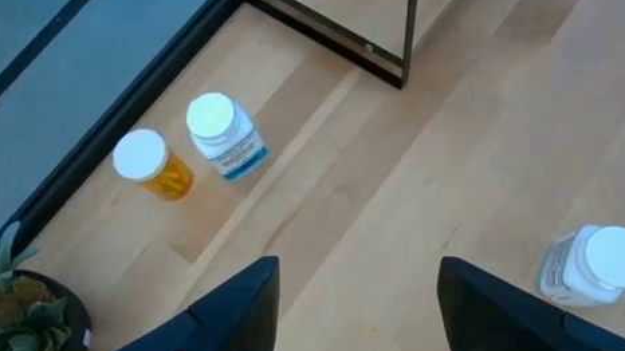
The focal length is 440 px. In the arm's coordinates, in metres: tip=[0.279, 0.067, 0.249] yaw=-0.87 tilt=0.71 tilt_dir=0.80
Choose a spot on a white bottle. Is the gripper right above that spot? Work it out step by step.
White bottle: at (597, 264)
Where the gripper would land: (359, 343)
Offset right in the picture ~ 0.150 m
Offset up in the picture ~ 0.041 m
Picture right, in the arm's axes = (cos(yaw), sin(yaw)) = (cos(-0.87), sin(-0.87)) = (0.645, -0.764)
Picture up, in the arm's axes = (-sin(yaw), cos(yaw)) = (0.764, 0.645)
Move = offset right * picture right + offset up * picture up = 0.150 * (0.645, -0.764) + 0.041 * (0.764, 0.645) = (0.128, -0.088) m
Goal = tip + move = (0.279, 0.067) + (0.128, -0.088) = (0.407, -0.021) m
Distance to move = sqrt(0.128**2 + (-0.088)**2) = 0.155 m
Lined up (within 0.02 m)? 0.155 >= 0.02, so no
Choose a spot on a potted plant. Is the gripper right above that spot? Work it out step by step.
Potted plant: at (7, 316)
Where the gripper would land: (359, 343)
Offset right in the picture ~ -0.238 m
Offset up in the picture ~ 0.012 m
Picture right, in the arm's axes = (cos(yaw), sin(yaw)) = (cos(-0.87), sin(-0.87)) = (0.645, -0.764)
Picture up, in the arm's axes = (-sin(yaw), cos(yaw)) = (0.764, 0.645)
Move = offset right * picture right + offset up * picture up = -0.238 * (0.645, -0.764) + 0.012 * (0.764, 0.645) = (-0.144, 0.190) m
Goal = tip + move = (0.279, 0.067) + (-0.144, 0.190) = (0.135, 0.257) m
Distance to move = sqrt((-0.144)**2 + 0.190**2) = 0.238 m
Lined up (within 0.02 m)? 0.238 >= 0.02, so no
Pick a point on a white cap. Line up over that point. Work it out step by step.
White cap: at (141, 154)
Where the gripper would land: (359, 343)
Offset right in the picture ~ -0.172 m
Offset up in the picture ~ 0.144 m
Picture right, in the arm's axes = (cos(yaw), sin(yaw)) = (cos(-0.87), sin(-0.87)) = (0.645, -0.764)
Picture up, in the arm's axes = (-sin(yaw), cos(yaw)) = (0.764, 0.645)
Move = offset right * picture right + offset up * picture up = -0.172 * (0.645, -0.764) + 0.144 * (0.764, 0.645) = (-0.001, 0.224) m
Goal = tip + move = (0.279, 0.067) + (-0.001, 0.224) = (0.278, 0.291) m
Distance to move = sqrt((-0.001)**2 + 0.224**2) = 0.224 m
Lined up before moving (within 0.02 m)? 0.224 >= 0.02, so no
